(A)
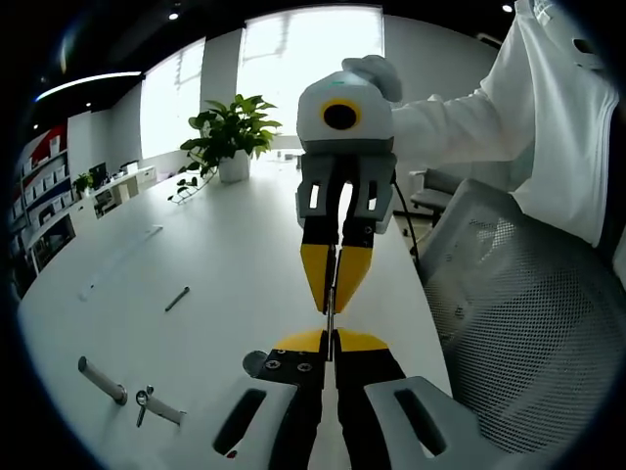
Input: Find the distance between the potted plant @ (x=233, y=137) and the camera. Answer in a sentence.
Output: Along the camera's viewing axis, the potted plant @ (x=233, y=137) is 59.6 centimetres out.
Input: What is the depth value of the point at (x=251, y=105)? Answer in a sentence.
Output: The depth of the point at (x=251, y=105) is 62.7 centimetres.
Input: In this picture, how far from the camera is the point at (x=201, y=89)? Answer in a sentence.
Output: The point at (x=201, y=89) appears at a camera distance of 188.1 centimetres.
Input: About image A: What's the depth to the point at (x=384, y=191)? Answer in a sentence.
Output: The range from the camera to the point at (x=384, y=191) is 15.1 centimetres.
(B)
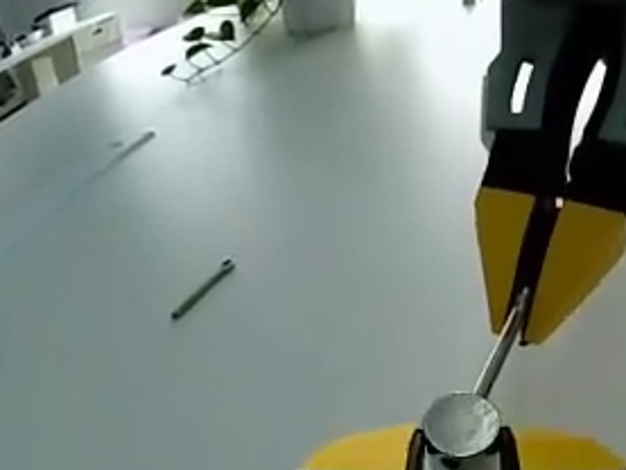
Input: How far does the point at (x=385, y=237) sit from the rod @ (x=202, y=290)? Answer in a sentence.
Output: The segment joining the rod @ (x=202, y=290) and the point at (x=385, y=237) has a length of 11.3 centimetres.
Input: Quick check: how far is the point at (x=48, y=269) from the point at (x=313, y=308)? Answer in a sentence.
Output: The estimated distance from the point at (x=313, y=308) to the point at (x=48, y=269) is 23.0 centimetres.
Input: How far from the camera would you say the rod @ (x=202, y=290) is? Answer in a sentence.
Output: The rod @ (x=202, y=290) is at a depth of 27.5 centimetres.
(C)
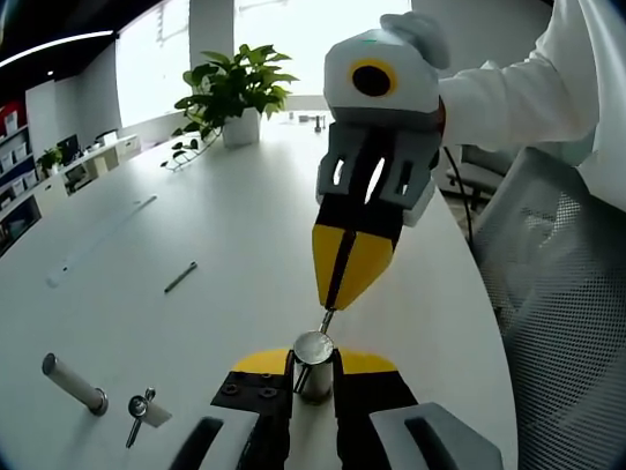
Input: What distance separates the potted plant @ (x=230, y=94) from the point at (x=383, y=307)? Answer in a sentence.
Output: From the potted plant @ (x=230, y=94) to the point at (x=383, y=307) it is 72.3 centimetres.
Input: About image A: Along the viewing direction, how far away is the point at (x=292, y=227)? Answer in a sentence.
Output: The point at (x=292, y=227) has a depth from the camera of 41.2 centimetres.
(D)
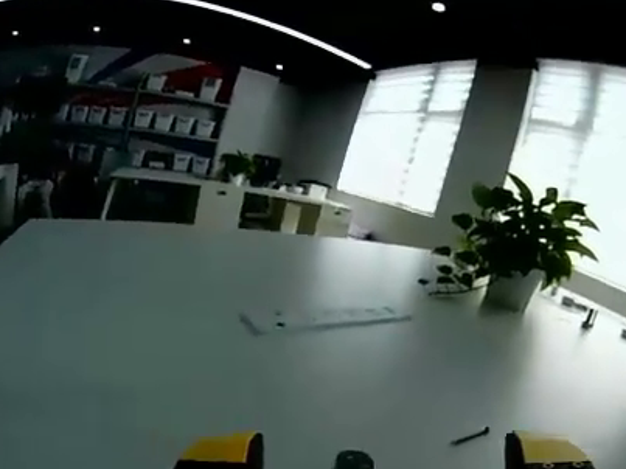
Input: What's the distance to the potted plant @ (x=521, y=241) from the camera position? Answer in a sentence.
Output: Measured from the camera, the potted plant @ (x=521, y=241) is 70.0 centimetres away.
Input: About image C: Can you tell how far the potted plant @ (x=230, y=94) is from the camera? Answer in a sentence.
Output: The distance from the camera to the potted plant @ (x=230, y=94) is 62.6 centimetres.
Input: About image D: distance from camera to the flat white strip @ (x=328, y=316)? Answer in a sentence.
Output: Along the camera's viewing axis, the flat white strip @ (x=328, y=316) is 46.5 centimetres out.
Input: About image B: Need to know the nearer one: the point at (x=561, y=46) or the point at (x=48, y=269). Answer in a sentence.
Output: For the point at (x=561, y=46) versus the point at (x=48, y=269), closer to the camera is the point at (x=561, y=46).
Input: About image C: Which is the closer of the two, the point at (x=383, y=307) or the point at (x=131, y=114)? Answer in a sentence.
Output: Between the point at (x=383, y=307) and the point at (x=131, y=114), the lens is nearest to the point at (x=383, y=307).
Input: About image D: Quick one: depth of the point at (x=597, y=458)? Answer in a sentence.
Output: From the lens, the point at (x=597, y=458) is about 18.1 centimetres away.
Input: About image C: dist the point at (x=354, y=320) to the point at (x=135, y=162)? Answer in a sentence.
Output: From the point at (x=354, y=320) to the point at (x=135, y=162) it is 103.7 centimetres.
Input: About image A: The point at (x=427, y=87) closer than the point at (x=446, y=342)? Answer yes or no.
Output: No
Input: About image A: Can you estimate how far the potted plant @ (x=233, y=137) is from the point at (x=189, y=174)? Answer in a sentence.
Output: distance from the point at (x=189, y=174) to the potted plant @ (x=233, y=137) is roughly 62.3 centimetres
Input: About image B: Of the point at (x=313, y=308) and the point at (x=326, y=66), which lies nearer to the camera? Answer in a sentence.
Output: Of the point at (x=313, y=308) and the point at (x=326, y=66), the shallower in depth is the point at (x=313, y=308).
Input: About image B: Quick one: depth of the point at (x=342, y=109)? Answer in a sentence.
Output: Judging by eye, the point at (x=342, y=109) is 46.1 centimetres from the camera.
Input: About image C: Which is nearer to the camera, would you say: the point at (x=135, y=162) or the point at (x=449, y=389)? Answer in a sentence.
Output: Between the point at (x=449, y=389) and the point at (x=135, y=162), the nearer to the camera turns out to be the point at (x=449, y=389).
